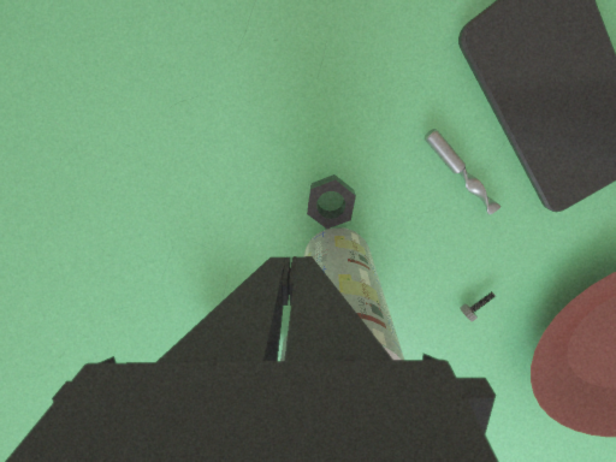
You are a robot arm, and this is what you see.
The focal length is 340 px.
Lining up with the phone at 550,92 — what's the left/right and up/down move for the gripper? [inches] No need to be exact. 6 in right / 3 in up
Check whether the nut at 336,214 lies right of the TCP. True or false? true
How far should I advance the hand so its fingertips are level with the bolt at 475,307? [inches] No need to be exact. about 4 in
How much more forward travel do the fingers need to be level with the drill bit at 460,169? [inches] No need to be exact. about 4 in
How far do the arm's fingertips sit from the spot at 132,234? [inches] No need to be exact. about 7 in
